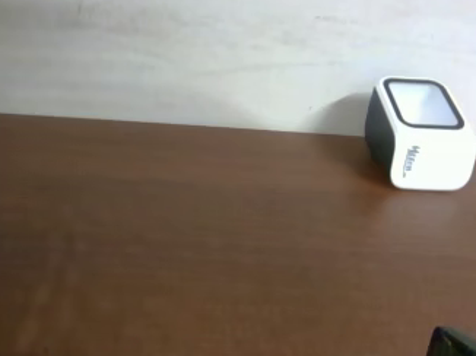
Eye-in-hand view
<question>Quick one: is the scanner under 9 inches wide?</question>
<answer>Yep.</answer>
